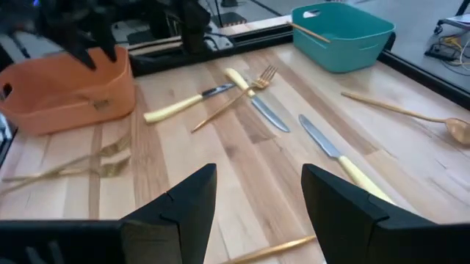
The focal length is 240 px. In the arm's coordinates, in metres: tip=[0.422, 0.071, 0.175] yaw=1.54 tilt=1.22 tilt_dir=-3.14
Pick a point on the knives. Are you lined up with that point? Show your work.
Knives: pixel (322, 143)
Spot straight below the gripper: below the image
Error right in the image: about 0.098 m
Error up in the image: about 0.191 m
Image right, in the arm's axes = (cos(yaw), sin(yaw)) = (cos(1.54), sin(1.54)) = (0.031, 1.000)
Image up, in the arm's axes = (-sin(yaw), cos(yaw)) = (-1.000, 0.031)
Move = error right * image right + error up * image up = 0.098 * (0.031, 1.000) + 0.191 * (-1.000, 0.031) = (-0.188, 0.104) m
New position = tip + move = (0.422, 0.071) + (-0.188, 0.104) = (0.234, 0.175) m
Length of the move = sqrt((-0.188)^2 + 0.104^2) = 0.215 m
Lined up (within 0.02 m)? 0.215 >= 0.02, so no
